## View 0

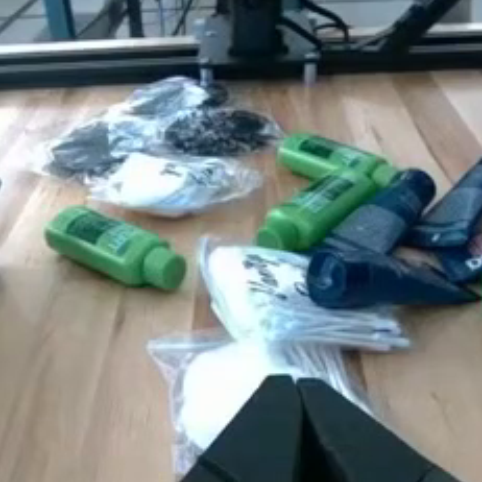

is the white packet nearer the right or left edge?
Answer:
Left.
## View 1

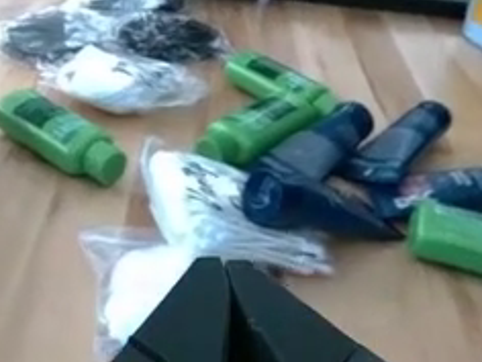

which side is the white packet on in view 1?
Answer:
Left.
